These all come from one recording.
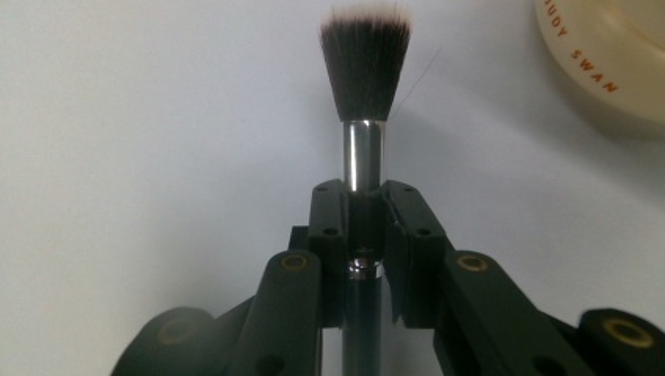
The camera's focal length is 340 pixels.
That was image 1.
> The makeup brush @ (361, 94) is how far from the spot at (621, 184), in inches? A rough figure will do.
4 inches
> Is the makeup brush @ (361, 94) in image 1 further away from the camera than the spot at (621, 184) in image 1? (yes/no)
no
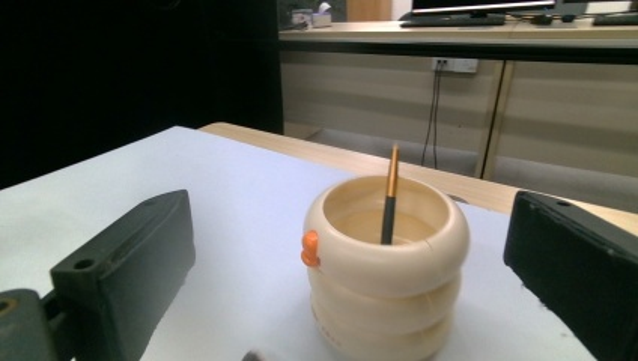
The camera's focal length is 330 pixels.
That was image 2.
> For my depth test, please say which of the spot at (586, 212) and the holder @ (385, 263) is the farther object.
the holder @ (385, 263)
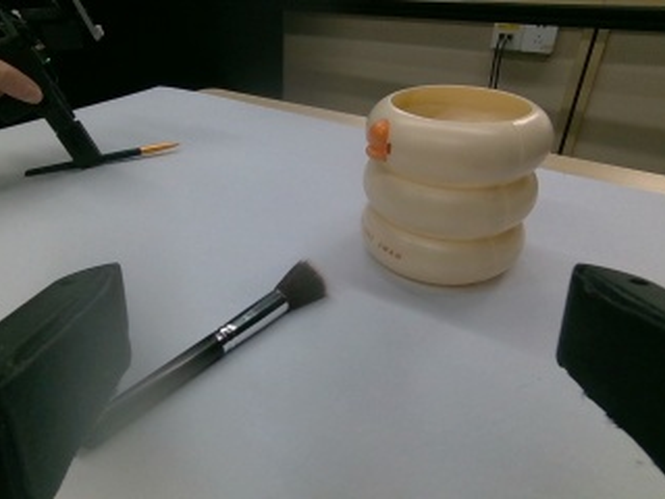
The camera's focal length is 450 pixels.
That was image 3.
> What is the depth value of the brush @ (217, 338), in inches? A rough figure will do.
9 inches
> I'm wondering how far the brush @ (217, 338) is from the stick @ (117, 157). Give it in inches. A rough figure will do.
12 inches
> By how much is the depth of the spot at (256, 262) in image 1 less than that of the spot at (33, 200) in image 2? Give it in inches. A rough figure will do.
12 inches
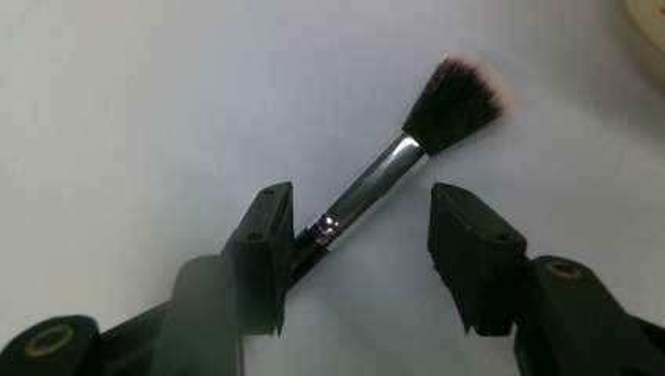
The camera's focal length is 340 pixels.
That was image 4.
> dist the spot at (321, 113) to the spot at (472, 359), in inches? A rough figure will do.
4 inches
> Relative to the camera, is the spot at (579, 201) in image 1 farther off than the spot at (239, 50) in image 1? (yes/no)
no
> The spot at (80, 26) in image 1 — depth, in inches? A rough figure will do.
7 inches
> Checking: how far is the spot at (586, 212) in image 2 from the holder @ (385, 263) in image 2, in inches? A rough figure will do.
4 inches
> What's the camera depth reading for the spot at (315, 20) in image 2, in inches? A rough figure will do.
72 inches
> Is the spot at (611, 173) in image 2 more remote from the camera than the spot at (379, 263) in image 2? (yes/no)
yes
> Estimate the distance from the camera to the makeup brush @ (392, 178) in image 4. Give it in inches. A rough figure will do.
4 inches
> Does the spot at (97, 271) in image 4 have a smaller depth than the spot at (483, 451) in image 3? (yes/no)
yes
